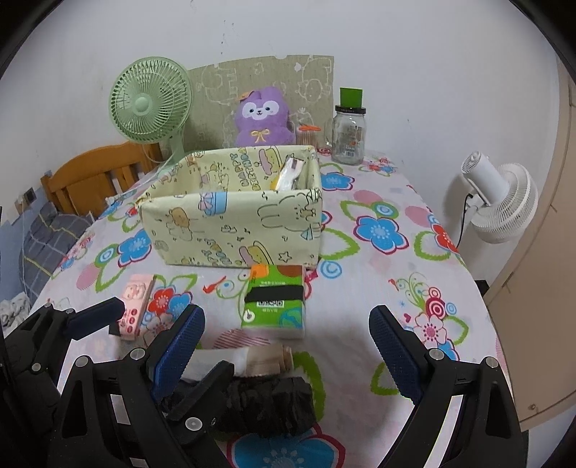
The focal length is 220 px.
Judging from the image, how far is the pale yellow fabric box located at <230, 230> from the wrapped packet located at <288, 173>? approx. 9.6cm
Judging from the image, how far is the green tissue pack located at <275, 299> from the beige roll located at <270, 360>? approx. 5.5cm
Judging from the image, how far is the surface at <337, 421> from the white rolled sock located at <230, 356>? approx. 9.9cm
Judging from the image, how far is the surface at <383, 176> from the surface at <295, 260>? approx. 33.6cm
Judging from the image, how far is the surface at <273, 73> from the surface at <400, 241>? approx. 52.7cm
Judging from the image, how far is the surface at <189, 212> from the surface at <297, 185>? approx. 12.4cm
